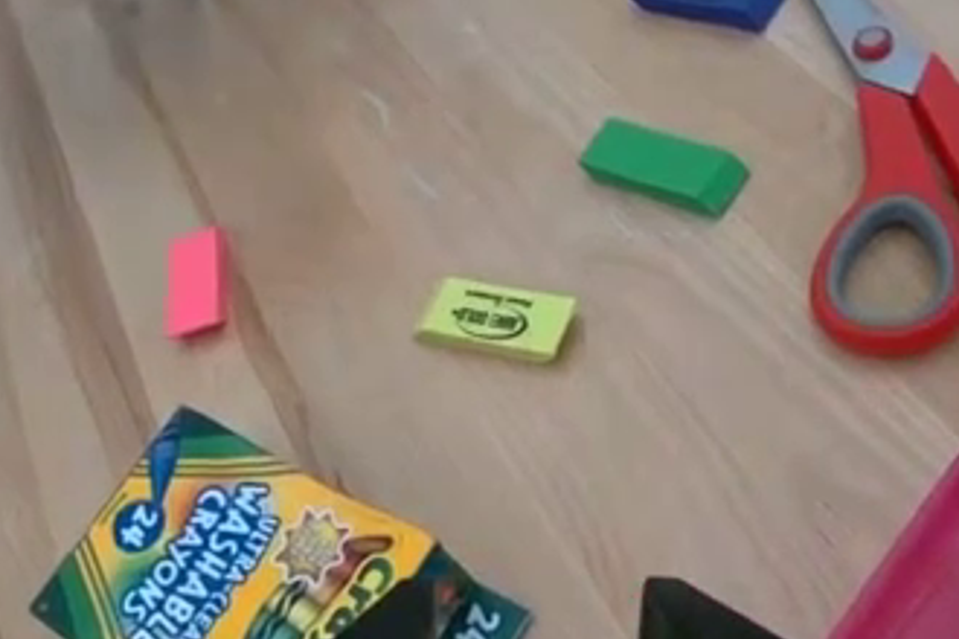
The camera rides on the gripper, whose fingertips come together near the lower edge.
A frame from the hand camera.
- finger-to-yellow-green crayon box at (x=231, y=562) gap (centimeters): 15
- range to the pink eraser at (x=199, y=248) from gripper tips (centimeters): 26
